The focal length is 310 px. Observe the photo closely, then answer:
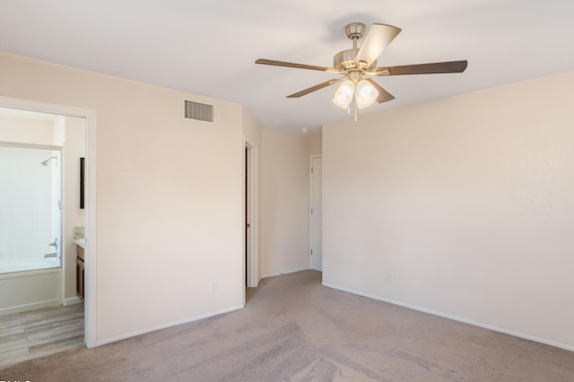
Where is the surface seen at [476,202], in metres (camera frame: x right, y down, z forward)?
(1.96, 0.12, 3.23)

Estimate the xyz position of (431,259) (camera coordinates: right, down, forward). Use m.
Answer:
(1.64, 0.78, 3.56)

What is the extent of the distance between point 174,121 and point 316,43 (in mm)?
1751

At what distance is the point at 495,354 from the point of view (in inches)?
104

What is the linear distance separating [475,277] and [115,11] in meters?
3.80

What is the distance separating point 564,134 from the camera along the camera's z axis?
273cm

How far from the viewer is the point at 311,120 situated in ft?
14.5

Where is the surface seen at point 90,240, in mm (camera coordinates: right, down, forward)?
(-1723, 428, 2762)

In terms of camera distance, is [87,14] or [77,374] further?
[77,374]

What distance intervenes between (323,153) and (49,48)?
3.33m

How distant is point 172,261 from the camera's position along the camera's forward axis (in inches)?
127

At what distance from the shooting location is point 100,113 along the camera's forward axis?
110 inches

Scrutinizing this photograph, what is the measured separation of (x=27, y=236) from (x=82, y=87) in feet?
8.35

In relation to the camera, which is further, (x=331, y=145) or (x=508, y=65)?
(x=331, y=145)

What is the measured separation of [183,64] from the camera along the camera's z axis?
2.56 metres

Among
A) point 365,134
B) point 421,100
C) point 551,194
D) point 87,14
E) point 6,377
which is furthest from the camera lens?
point 365,134

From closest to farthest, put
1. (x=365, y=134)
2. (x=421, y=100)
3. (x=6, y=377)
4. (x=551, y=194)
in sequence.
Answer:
(x=6, y=377)
(x=551, y=194)
(x=421, y=100)
(x=365, y=134)

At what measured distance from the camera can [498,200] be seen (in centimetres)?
308

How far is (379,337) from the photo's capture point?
297cm

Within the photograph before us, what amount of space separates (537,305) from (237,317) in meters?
2.90

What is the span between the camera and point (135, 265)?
3.00m

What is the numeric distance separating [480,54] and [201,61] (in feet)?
7.04
